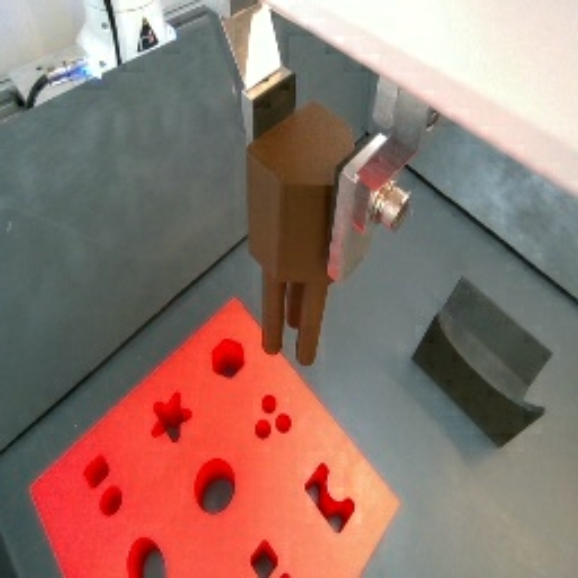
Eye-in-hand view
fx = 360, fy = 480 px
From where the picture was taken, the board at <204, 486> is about 33 centimeters away.
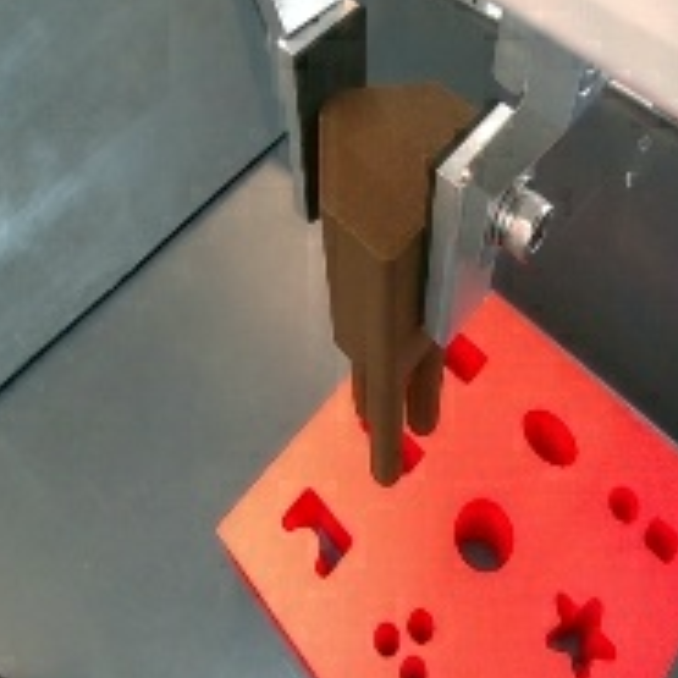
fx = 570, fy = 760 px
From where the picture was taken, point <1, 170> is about 48 centimeters away.
